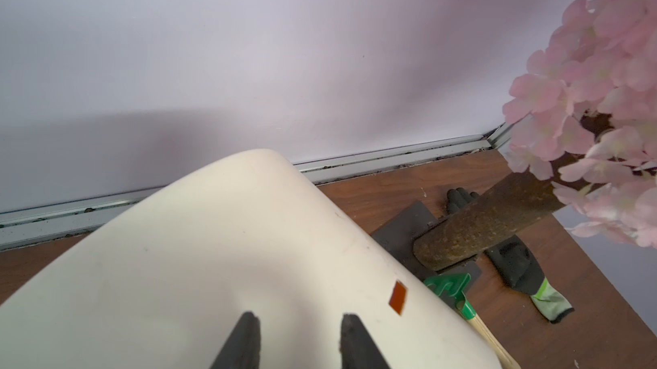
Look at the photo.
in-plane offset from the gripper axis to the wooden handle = 28.5 centimeters right and 29.5 centimeters down.
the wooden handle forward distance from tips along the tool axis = 14.2 centimeters.
